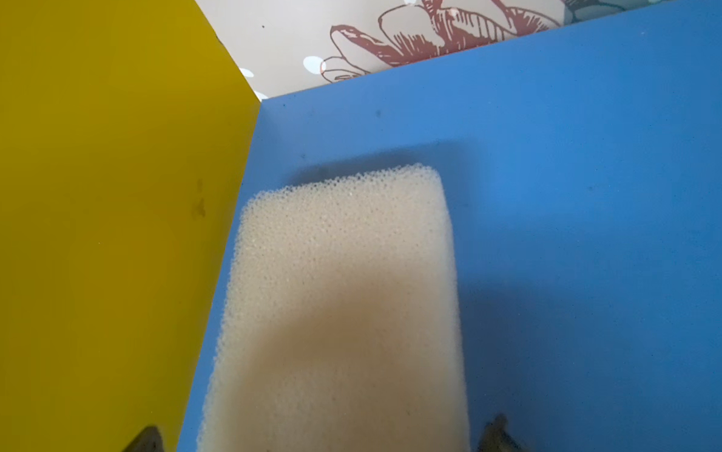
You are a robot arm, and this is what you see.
Q: Next: the surface at (x=533, y=437) or the surface at (x=597, y=208), which is closer to the camera? Tell me briefly.
A: The surface at (x=533, y=437), by the look of it.
Q: depth from camera for the surface at (x=114, y=384)
Answer in a sentence.
A: I'd estimate 12 cm.
Q: Could you estimate how far the cream sponge at (x=346, y=325) is from the camera? Answer in a sentence.
A: It's roughly 11 cm from the lens.
Q: Find the distance between the cream sponge at (x=346, y=325) and the surface at (x=292, y=239). Answer in a sentence.
A: It's about 3 cm.
Q: Distance between the surface at (x=145, y=110) and the surface at (x=597, y=208) please
Answer in a sentence.
A: It comes to 15 cm.
Q: Tell me the distance from the camera to the surface at (x=145, y=110). Answer in a sentence.
A: The surface at (x=145, y=110) sits about 14 cm away.
Q: What is the distance between the camera and the surface at (x=292, y=239)? Tell me briefly.
A: 13 cm.
Q: Let me know the depth of the surface at (x=441, y=27). Tell me briefly.
A: Around 31 cm.
